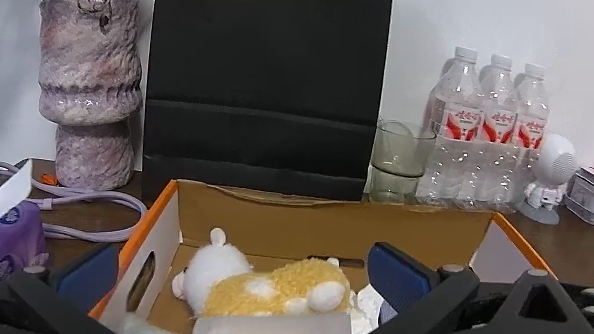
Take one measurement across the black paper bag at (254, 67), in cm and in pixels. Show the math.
Physical span ≈ 24.7 cm
Edges: (149, 59), (382, 77)
Span in pixels = √((382 - 149)² + (77 - 59)²) = 234 px
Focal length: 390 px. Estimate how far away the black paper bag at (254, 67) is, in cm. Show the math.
Distance = focal length × physical span / span in pixels = 390 × 24.7 / 234 = 41.2 cm
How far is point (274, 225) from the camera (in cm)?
36.3
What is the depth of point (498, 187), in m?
0.49
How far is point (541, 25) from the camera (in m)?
0.45
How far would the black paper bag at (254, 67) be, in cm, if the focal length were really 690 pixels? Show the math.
Distance = focal length × physical span / span in pixels = 690 × 24.7 / 234 = 72.8 cm
